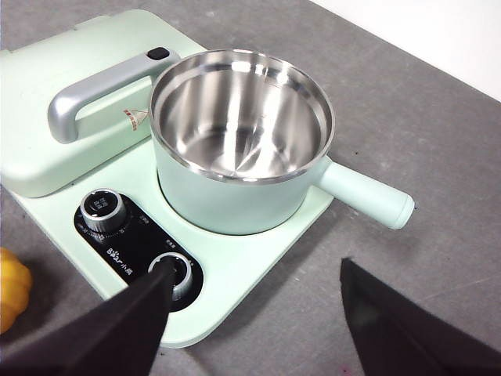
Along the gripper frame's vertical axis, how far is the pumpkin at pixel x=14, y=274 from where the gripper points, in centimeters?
down by 9.9

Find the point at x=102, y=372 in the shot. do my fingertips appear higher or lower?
higher

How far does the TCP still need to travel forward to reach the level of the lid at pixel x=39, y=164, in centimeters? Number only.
18.0

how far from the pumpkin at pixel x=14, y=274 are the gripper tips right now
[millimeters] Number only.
262

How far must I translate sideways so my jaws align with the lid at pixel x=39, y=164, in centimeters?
left by 18.3

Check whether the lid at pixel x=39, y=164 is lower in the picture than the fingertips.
no

